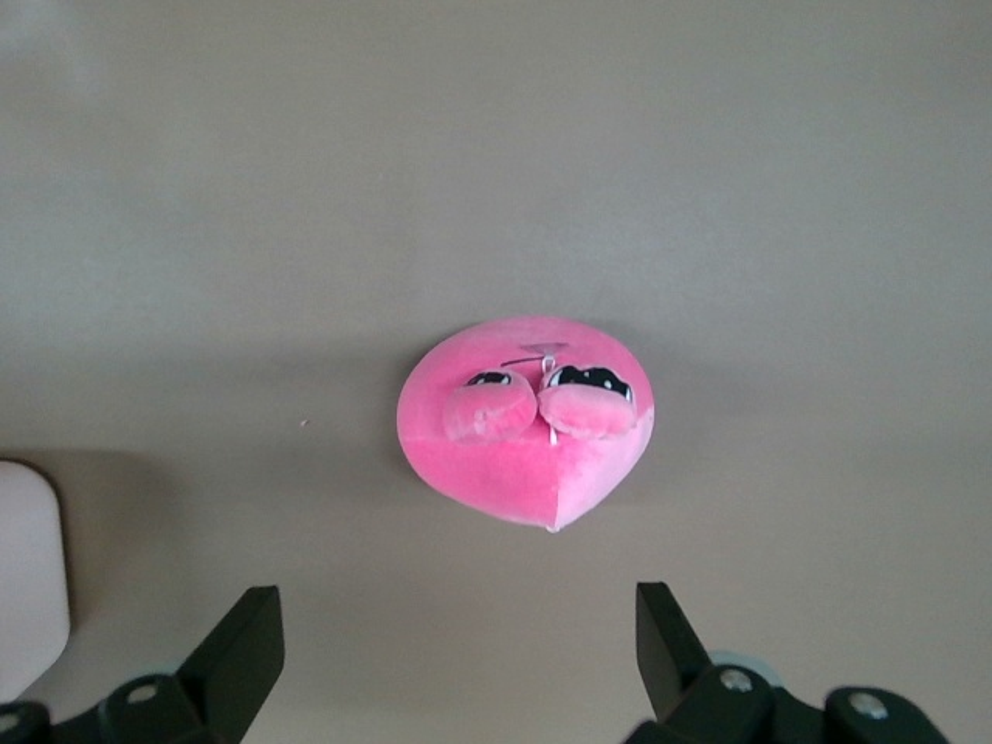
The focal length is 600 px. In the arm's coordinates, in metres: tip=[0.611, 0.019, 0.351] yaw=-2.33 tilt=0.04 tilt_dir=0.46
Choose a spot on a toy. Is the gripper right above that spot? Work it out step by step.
Toy: at (524, 414)
Spot straight below the gripper: (492, 439)
Error right in the picture ~ 0.020 m
Error up in the picture ~ 0.021 m
Picture right, in the arm's axes = (cos(yaw), sin(yaw)) = (cos(-2.33), sin(-2.33)) = (-0.688, -0.725)
Picture up, in the arm's axes = (-sin(yaw), cos(yaw)) = (0.725, -0.688)
Move = error right * picture right + error up * picture up = 0.020 * (-0.688, -0.725) + 0.021 * (0.725, -0.688) = (0.001, -0.029) m
Goal = tip + move = (0.611, 0.019) + (0.001, -0.029) = (0.612, -0.010) m
Length of the move = sqrt(0.001**2 + (-0.029)**2) = 0.029 m
Lined up (within 0.02 m)? 0.029 >= 0.02, so no
